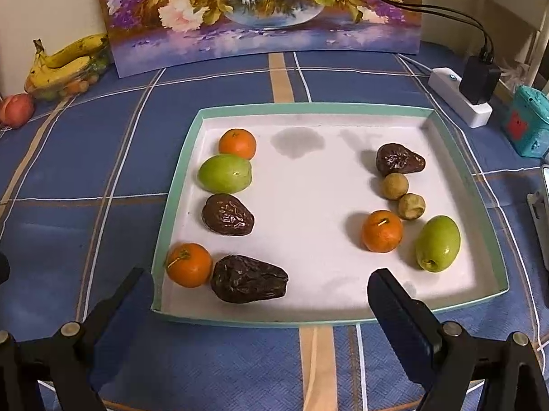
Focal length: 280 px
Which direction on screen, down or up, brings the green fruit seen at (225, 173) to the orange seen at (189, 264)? down
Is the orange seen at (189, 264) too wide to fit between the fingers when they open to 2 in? nope
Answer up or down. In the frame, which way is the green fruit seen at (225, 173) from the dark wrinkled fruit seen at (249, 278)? up
